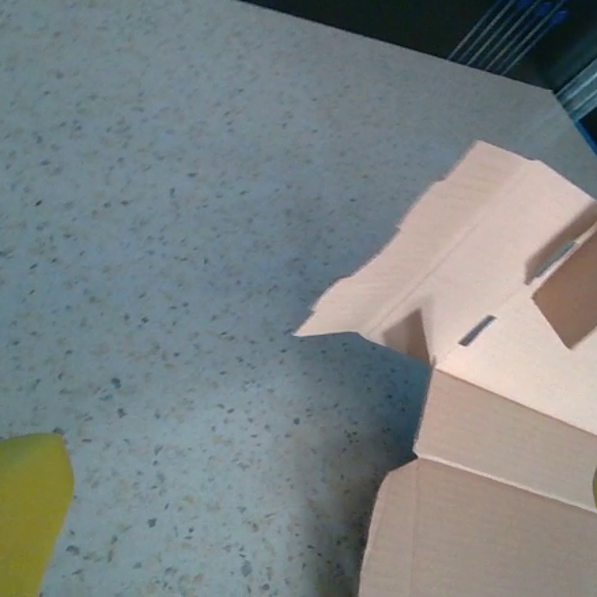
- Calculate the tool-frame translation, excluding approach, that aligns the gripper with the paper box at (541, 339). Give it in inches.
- right by 3.7 in; down by 2.4 in
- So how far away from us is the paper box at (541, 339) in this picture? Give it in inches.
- 9.3 in
